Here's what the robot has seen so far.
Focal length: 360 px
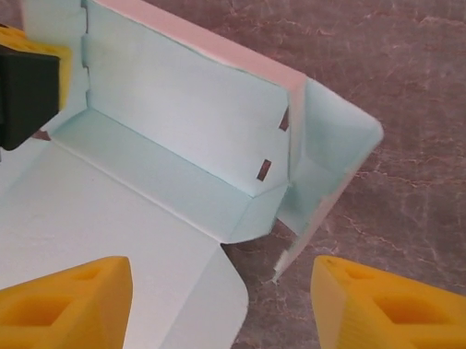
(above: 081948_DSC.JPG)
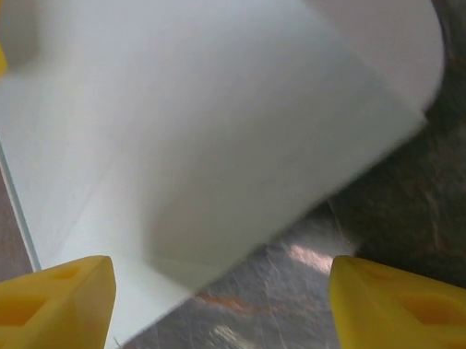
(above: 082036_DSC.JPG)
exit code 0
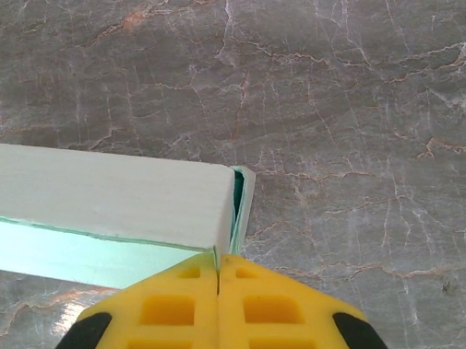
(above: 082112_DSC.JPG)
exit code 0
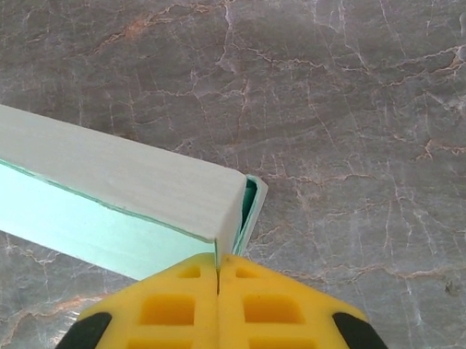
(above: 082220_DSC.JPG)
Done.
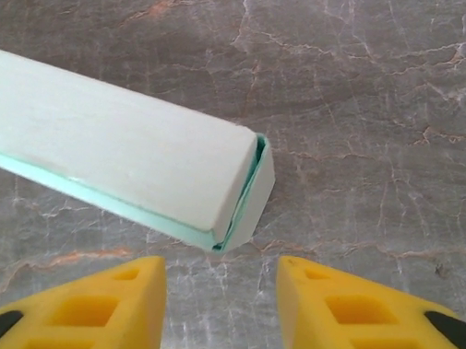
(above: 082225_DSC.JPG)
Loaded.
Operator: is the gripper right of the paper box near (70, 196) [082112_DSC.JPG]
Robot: yep
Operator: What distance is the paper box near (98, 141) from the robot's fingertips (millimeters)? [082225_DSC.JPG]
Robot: Close to 64 millimeters.
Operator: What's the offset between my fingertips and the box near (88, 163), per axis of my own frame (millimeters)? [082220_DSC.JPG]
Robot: 42 millimeters left, 16 millimeters up and 29 millimeters forward.
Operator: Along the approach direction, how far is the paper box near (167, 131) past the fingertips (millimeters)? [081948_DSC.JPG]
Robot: It's 161 millimeters.
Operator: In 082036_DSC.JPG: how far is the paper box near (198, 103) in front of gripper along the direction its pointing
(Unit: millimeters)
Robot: Estimated 10 millimeters.
